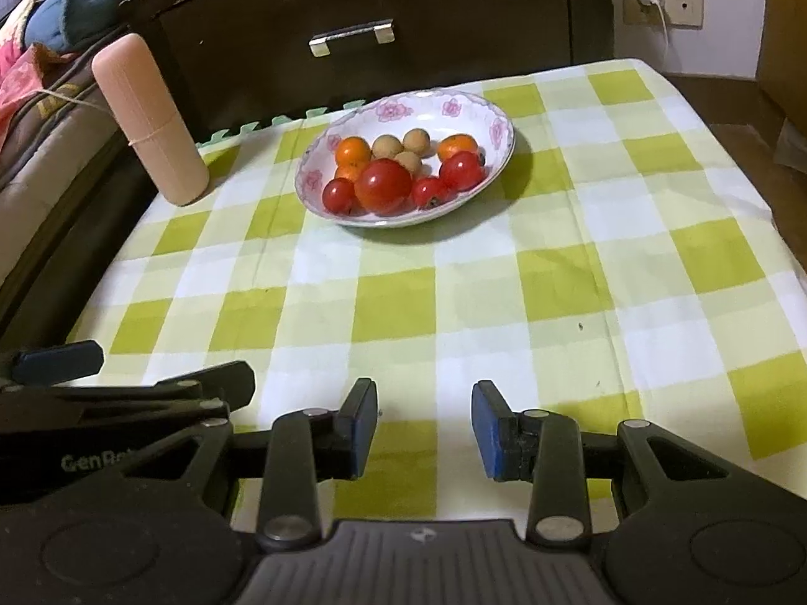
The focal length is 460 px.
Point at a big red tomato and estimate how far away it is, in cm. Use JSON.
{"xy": [382, 187], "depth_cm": 32.7}
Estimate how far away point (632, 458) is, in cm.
7.3
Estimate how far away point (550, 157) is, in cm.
36.6
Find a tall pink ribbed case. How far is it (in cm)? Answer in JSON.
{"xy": [127, 72], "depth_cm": 31.5}
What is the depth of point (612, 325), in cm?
25.8
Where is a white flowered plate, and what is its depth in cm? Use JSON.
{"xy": [444, 114], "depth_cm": 40.7}
